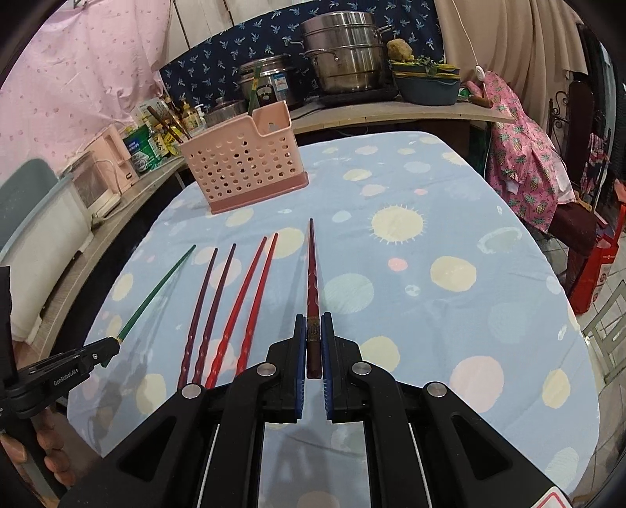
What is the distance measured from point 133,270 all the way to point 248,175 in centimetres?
28.1

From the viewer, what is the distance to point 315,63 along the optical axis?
63.3 centimetres

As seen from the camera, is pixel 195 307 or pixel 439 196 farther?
pixel 439 196

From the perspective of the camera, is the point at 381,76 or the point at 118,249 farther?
the point at 381,76

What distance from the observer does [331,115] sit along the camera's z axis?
2.089 ft

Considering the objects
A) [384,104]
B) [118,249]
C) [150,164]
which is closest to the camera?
[118,249]

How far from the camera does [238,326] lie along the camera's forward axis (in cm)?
22.7

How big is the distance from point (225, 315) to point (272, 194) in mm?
231

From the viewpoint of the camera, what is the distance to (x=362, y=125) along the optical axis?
58.2cm

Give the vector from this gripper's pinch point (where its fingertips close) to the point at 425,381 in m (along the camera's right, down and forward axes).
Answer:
(0.080, 0.050, 0.019)

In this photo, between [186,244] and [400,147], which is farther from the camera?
[400,147]

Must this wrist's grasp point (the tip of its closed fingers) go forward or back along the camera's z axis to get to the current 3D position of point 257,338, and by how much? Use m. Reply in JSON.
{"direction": "forward", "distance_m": 0.083}

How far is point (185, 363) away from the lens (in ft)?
0.68

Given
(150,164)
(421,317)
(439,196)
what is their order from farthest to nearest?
(150,164) > (439,196) > (421,317)

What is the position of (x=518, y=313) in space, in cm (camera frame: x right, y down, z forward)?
(18.0, 4.5, 15.4)

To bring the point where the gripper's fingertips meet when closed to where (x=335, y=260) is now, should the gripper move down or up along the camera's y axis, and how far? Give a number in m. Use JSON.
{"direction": "up", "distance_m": 0.039}

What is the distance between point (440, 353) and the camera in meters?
0.16

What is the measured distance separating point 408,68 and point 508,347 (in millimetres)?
765

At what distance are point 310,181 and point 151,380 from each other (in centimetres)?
38.0

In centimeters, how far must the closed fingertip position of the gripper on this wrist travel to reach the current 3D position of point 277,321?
10.0

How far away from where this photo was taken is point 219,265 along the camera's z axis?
301mm

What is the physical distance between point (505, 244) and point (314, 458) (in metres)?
0.28

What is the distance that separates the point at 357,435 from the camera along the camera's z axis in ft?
0.44

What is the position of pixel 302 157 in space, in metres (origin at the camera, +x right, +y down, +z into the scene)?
(-0.026, -0.232, 0.499)

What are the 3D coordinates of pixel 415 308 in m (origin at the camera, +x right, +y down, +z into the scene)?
(0.086, 0.039, 0.192)

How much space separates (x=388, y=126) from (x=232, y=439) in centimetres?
73.6

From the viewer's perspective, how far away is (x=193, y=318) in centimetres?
24.6
